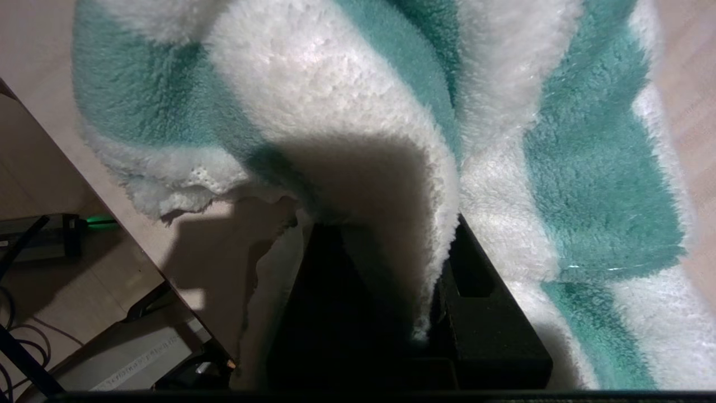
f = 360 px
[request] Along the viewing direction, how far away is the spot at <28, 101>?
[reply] 5.1 inches, roughly.
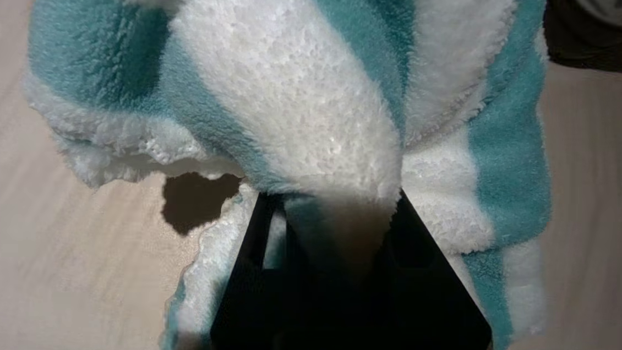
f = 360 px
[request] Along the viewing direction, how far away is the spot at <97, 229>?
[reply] 7.3 inches, roughly.
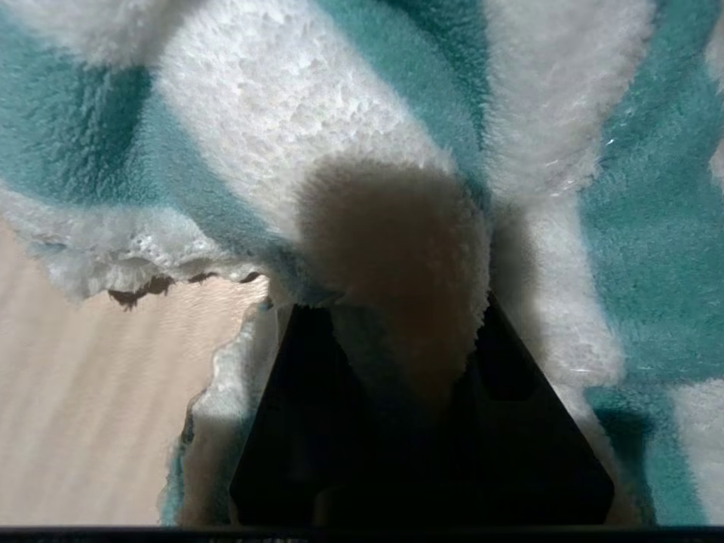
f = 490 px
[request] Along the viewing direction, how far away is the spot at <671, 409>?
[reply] 4.9 inches, roughly.
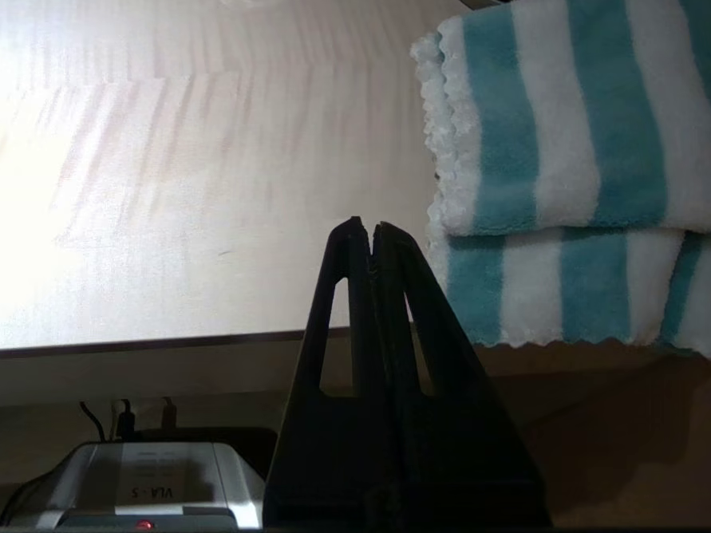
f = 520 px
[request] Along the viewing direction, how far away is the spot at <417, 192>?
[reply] 12.8 inches, roughly.
